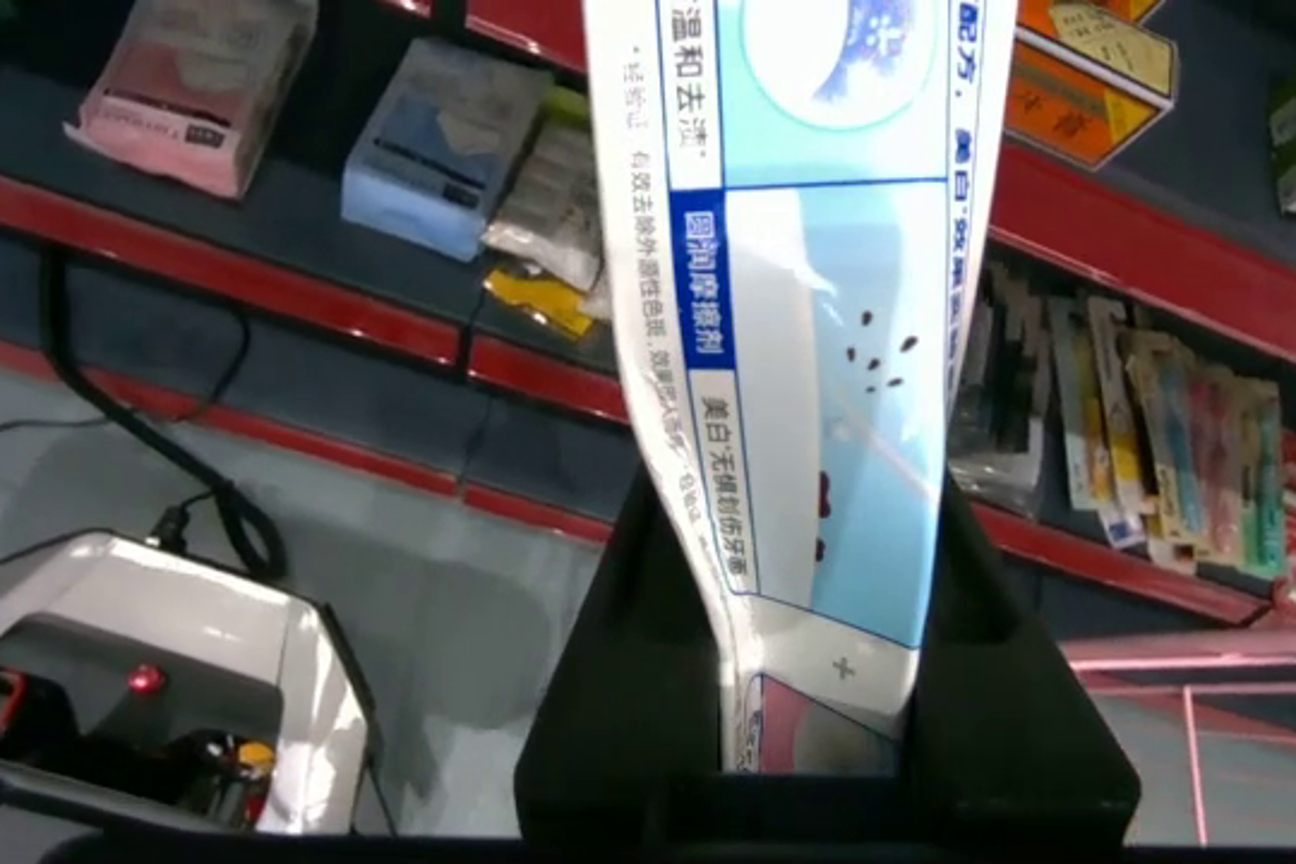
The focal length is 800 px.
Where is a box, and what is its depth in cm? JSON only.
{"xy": [442, 140], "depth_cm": 70.0}
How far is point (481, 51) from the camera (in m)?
0.770
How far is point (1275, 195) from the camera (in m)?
0.387
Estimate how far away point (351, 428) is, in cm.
105.4
